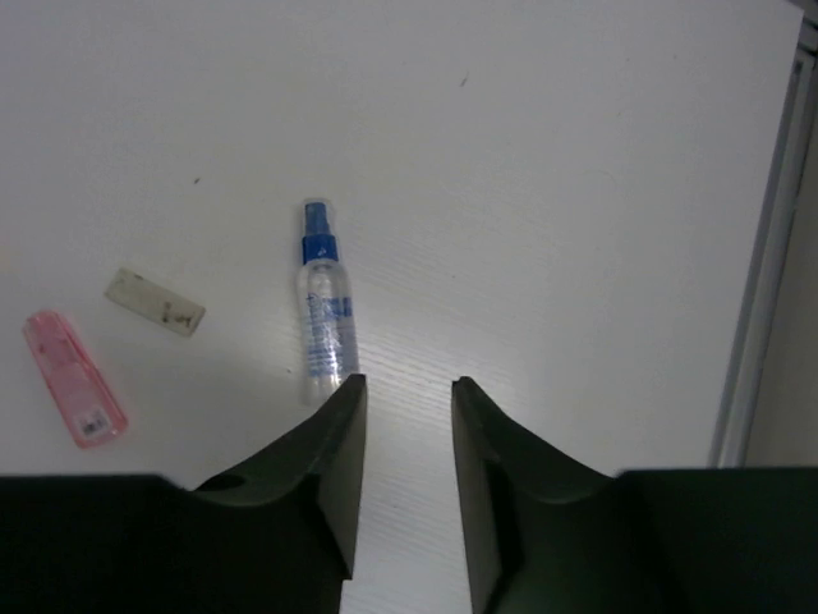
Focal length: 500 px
(1) If the arm must stay on the far side of the bottle at [330, 346] from the pink marker at [95, 418], which side of the bottle at [330, 346] should it be on, left or right?
A) right
B) left
Solution: A
(2) If someone blew on the pink marker at [95, 418] from the side facing away from the middle of the photo, which way would it drift in the image, right or left?
A) left
B) right
Solution: B
